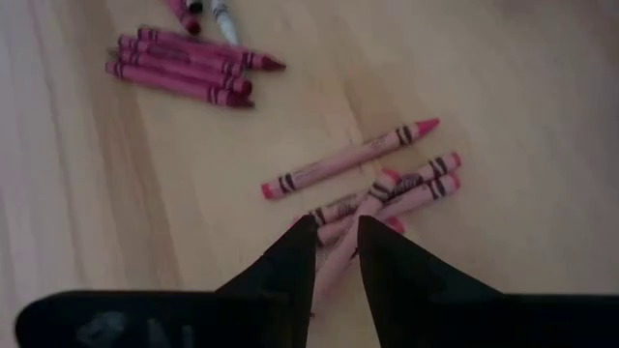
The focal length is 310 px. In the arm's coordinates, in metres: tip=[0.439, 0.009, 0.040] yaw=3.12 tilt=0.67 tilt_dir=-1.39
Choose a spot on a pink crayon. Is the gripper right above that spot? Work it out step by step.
Pink crayon: at (211, 62)
Spot straight below the gripper: (346, 242)
Offset right in the image ≈ -0.070 m
Offset up in the image ≈ 0.097 m
Image right, in the arm's axes = (cos(yaw), sin(yaw)) = (cos(3.12), sin(3.12)) = (-1.000, 0.022)
Image up, in the arm's axes = (-sin(yaw), cos(yaw)) = (-0.022, -1.000)
Move = offset right × image right + offset up × image up = -0.070 × (-1.000, 0.022) + 0.097 × (-0.022, -1.000) = (0.068, -0.099) m
Goal = tip + move = (0.439, 0.009) + (0.068, -0.099) = (0.507, -0.090) m
Length of the move = √(0.068² + (-0.099)²) = 0.120 m
Lined up (within 0.02 m)? 0.120 ≥ 0.02, so no
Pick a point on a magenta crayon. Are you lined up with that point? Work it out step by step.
Magenta crayon: at (256, 61)
Spot straight below the gripper: (346, 242)
Offset right in the image ≈ -0.045 m
Offset up in the image ≈ 0.096 m
Image right, in the arm's axes = (cos(yaw), sin(yaw)) = (cos(3.12), sin(3.12)) = (-1.000, 0.022)
Image up, in the arm's axes = (-sin(yaw), cos(yaw)) = (-0.022, -1.000)
Move = offset right × image right + offset up × image up = -0.045 × (-1.000, 0.022) + 0.096 × (-0.022, -1.000) = (0.043, -0.097) m
Goal = tip + move = (0.439, 0.009) + (0.043, -0.097) = (0.482, -0.088) m
Length of the move = √(0.043² + (-0.097)²) = 0.106 m
Lined up (within 0.02 m)? 0.106 ≥ 0.02, so no
